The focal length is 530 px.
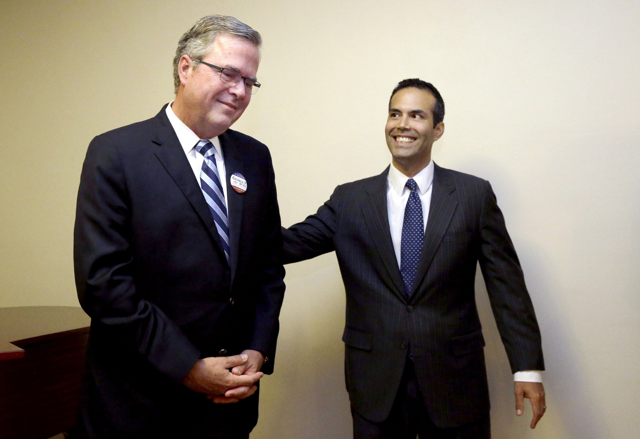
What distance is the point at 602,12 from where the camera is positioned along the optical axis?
8.21 feet

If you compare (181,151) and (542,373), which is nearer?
(181,151)

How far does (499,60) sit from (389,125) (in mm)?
825

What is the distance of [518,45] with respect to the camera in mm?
2627

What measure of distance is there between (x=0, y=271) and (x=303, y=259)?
2484 millimetres

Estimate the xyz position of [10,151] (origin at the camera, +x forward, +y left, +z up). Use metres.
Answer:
(3.60, 2.11, 0.47)

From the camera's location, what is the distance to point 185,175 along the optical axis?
1.50m

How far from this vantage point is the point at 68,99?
137 inches

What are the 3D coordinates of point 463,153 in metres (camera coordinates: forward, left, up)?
(2.73, -0.74, 0.34)

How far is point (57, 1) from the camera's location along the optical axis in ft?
11.5

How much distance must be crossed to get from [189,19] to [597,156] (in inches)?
96.0

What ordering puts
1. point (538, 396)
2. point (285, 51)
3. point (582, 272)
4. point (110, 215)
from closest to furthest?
1. point (110, 215)
2. point (538, 396)
3. point (582, 272)
4. point (285, 51)

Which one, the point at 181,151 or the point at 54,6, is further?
the point at 54,6

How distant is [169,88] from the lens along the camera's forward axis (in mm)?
3293

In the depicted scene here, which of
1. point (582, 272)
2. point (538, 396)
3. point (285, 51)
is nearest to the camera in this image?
point (538, 396)

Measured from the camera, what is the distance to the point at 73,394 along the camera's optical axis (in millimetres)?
2074

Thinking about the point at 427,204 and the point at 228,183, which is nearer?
the point at 228,183

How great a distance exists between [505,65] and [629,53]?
0.54m

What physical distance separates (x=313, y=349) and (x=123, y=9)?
245 centimetres

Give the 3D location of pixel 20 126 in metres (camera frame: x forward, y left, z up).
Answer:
(3.58, 2.04, 0.63)

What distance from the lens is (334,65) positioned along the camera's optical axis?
116 inches

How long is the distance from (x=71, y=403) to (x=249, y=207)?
1.15 metres

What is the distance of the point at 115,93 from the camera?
339 centimetres
